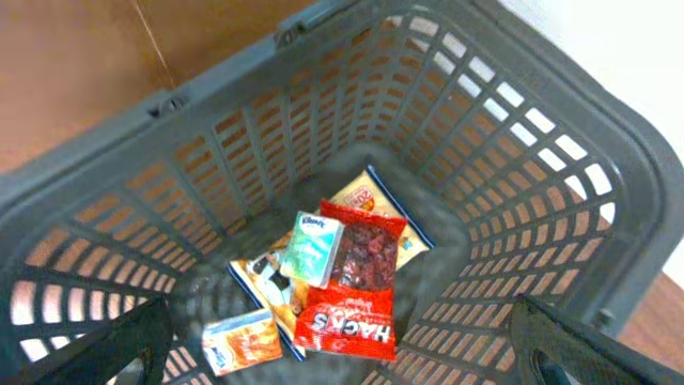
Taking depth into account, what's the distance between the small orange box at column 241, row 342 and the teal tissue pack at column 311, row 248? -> 12cm
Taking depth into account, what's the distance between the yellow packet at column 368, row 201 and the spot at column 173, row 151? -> 26cm
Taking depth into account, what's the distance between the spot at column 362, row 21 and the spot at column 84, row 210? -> 26cm
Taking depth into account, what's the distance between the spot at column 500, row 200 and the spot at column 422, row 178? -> 11cm
